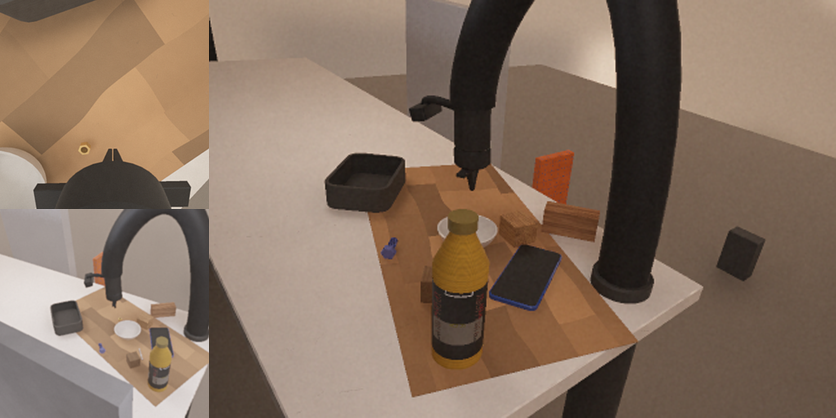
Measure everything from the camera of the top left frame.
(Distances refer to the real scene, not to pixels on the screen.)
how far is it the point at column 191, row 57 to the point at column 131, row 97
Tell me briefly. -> Estimated: 77 mm.
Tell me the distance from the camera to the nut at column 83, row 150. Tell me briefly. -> Looks like 177 mm.
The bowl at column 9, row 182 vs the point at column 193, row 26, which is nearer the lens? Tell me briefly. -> The point at column 193, row 26, it seems.
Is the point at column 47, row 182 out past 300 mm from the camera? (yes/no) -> no
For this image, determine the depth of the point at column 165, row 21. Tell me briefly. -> Maybe 130 mm.
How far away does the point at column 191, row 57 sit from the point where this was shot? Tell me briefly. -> About 139 mm.
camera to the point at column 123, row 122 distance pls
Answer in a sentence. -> It's 166 mm away.
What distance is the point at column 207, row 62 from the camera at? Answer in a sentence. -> It's 140 mm away.
